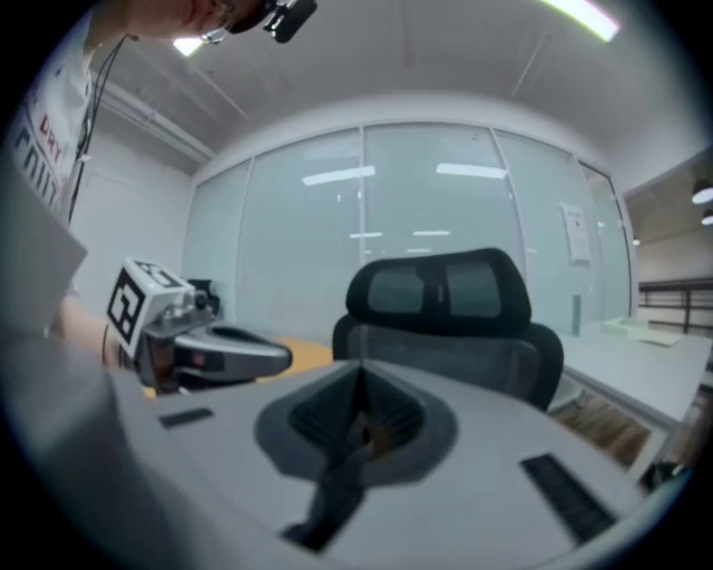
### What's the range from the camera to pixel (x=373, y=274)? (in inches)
Its depth is about 15in.

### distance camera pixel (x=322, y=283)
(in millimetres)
Approximately 1046mm.

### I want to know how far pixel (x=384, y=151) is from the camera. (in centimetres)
Close to 104cm.

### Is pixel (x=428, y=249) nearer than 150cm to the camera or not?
Yes

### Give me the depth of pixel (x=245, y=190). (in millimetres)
The camera is 1241mm from pixel (x=245, y=190).

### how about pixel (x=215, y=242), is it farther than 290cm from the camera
No

